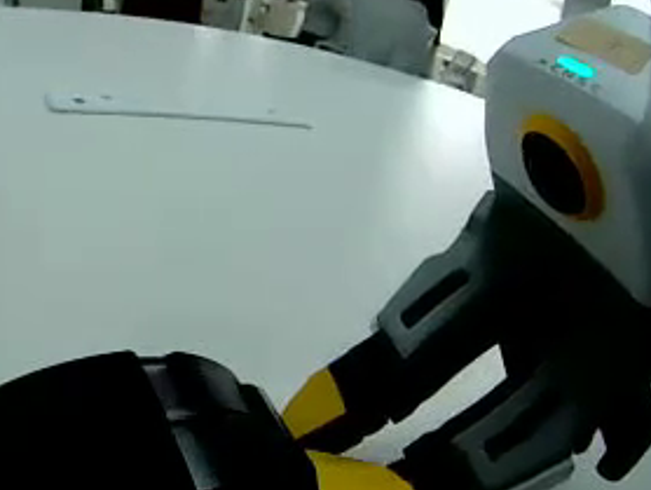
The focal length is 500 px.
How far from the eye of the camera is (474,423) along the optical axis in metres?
0.141

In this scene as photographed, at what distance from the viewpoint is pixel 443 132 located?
734 millimetres

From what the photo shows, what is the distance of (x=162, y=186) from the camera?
0.312 m

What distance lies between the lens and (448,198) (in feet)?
1.592

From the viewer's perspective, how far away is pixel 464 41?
5874 millimetres

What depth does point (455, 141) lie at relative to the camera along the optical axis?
2.320ft

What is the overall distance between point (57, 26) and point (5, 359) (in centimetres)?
65.5

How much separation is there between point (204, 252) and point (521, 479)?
7.94 inches

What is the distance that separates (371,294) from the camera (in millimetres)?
294

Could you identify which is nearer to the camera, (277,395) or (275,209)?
(277,395)

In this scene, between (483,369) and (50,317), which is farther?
(483,369)

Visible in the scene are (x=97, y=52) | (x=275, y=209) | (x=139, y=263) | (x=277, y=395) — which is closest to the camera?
(x=277, y=395)

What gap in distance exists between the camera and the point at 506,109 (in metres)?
0.135

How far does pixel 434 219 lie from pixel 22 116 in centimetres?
35.6

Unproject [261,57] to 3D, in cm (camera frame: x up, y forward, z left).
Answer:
(30.6, 78.0, 9.3)

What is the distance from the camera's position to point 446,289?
0.176m

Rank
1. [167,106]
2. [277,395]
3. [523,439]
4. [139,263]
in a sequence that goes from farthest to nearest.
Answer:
[167,106] > [139,263] > [277,395] > [523,439]

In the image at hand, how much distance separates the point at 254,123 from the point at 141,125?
0.124 metres

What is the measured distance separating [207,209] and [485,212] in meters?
0.183

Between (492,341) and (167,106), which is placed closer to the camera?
(492,341)

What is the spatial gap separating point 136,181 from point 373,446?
22.0 cm

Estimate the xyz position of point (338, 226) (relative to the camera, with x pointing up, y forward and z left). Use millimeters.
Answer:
(13, 351, -9)

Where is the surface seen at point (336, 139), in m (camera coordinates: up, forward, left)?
(0.108, 0.518, -0.014)
